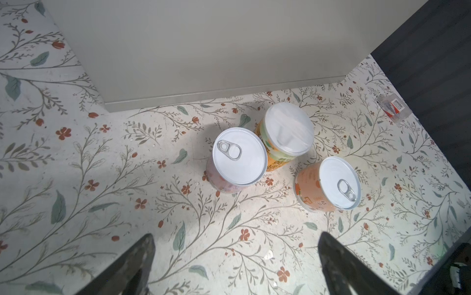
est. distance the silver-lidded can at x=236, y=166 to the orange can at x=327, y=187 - 136 mm
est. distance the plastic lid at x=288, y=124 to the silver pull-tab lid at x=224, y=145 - 89 mm
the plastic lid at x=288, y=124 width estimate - 74 mm
